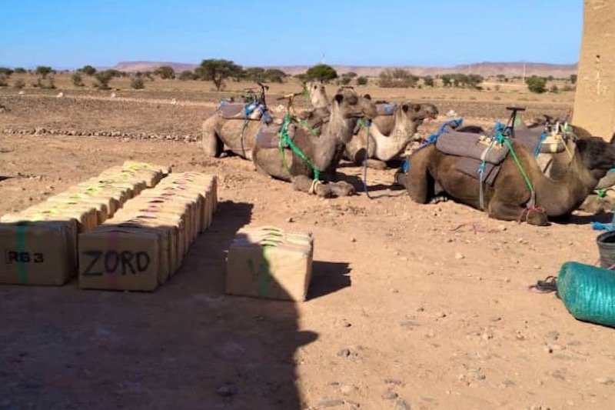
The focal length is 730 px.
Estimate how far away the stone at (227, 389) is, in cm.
489.1
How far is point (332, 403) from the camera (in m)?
4.82
